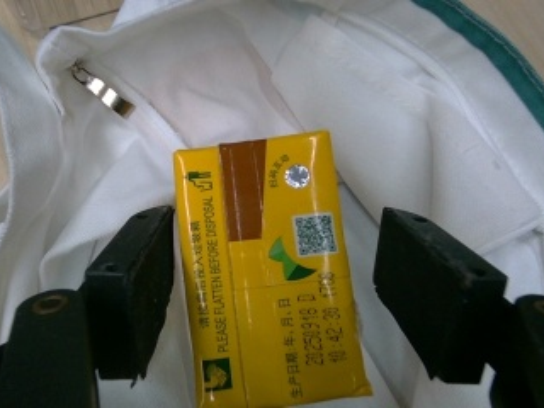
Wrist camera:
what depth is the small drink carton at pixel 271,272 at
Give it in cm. 8.6 centimeters
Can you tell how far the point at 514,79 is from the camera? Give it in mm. 166 millimeters
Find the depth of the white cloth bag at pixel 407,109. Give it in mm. 185 millimeters
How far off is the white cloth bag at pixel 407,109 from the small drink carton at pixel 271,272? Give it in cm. 13.4 centimeters
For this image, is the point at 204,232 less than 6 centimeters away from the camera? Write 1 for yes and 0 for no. 0
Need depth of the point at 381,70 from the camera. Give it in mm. 184 millimeters
